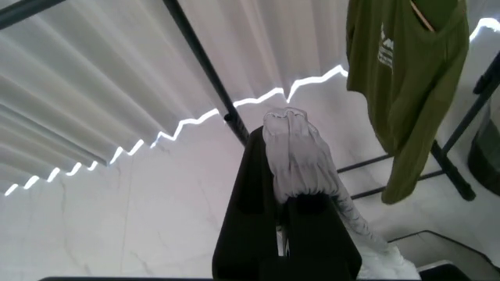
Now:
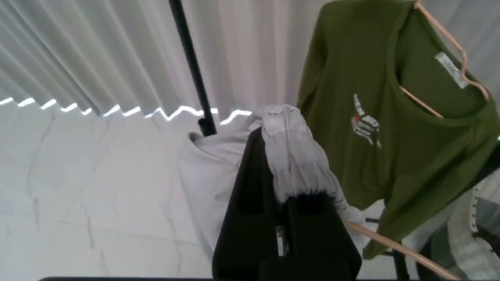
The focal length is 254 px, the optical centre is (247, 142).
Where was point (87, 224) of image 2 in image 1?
[145, 268]
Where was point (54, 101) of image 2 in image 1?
[57, 170]
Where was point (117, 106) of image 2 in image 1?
[119, 148]
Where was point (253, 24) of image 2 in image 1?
[221, 11]
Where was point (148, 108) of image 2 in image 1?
[150, 136]
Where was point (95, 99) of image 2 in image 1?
[96, 150]
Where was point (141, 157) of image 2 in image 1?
[165, 185]
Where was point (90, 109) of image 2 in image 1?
[95, 162]
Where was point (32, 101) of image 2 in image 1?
[36, 178]
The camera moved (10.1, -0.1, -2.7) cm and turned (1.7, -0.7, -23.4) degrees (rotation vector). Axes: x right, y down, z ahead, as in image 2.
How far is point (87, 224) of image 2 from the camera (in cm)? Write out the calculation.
Match in image 1: (145, 268)
Lens distortion: small
With the camera's turn undone = (145, 268) rotated by (-1.7, 0.7, 23.4) degrees = (104, 226)
Shift in x = 104 - 87 = 17 px
Pixels from centre = 104 - 247 = -143 px
Depth = (focal length * move right - pixels from centre * move ahead) / shift = (254 * 10.1 - (-143) * (-2.7)) / 17 = (2565.4 - 386.1) / 17 = 2179.3 / 17 = 128.2 cm
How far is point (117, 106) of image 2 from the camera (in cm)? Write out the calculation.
Match in image 1: (119, 148)
Lens distortion: small
With the camera's turn undone = (119, 148) rotated by (-1.7, 0.7, 23.4) degrees = (130, 105)
Shift in x = 130 - 117 = 13 px
Pixels from centre = 130 - 247 = -117 px
Depth = (focal length * move right - pixels from centre * move ahead) / shift = (254 * 10.1 - (-117) * (-2.7)) / 13 = (2565.4 - 315.9) / 13 = 2249.5 / 13 = 173.0 cm
